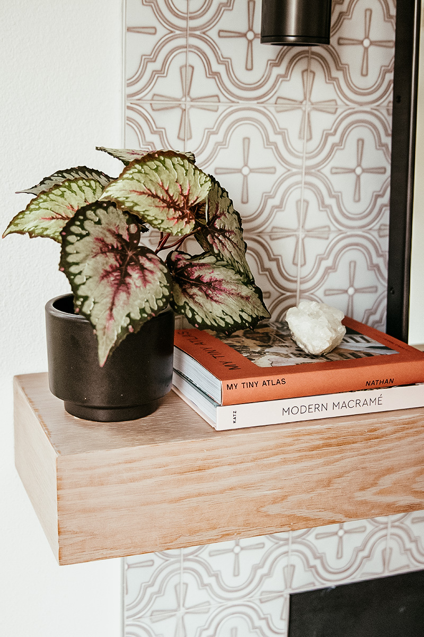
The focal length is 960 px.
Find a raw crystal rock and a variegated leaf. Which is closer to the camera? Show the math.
Raw crystal rock: at (316, 326), depth: about 114.7 cm
Variegated leaf: at (113, 273), depth: about 94.9 cm
Compare the depths: 94.9 < 114.7
Closer: variegated leaf
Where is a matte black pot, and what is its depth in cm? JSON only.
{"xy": [119, 372], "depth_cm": 101.6}
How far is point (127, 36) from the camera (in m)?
1.199
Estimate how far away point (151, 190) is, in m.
0.967
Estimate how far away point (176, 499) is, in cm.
103.6
